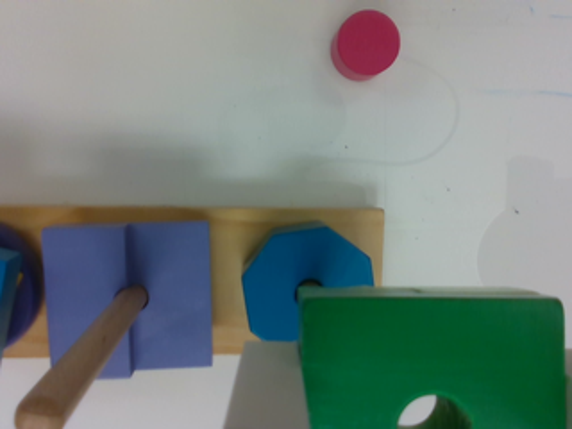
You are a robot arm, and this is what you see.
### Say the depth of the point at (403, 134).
13.0 inches

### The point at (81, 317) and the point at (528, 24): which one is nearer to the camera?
The point at (81, 317)

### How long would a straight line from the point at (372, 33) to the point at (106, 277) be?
7.4 inches

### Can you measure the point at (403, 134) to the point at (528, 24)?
3.9 inches

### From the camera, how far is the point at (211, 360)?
11.3 inches

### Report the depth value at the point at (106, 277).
10.6 inches

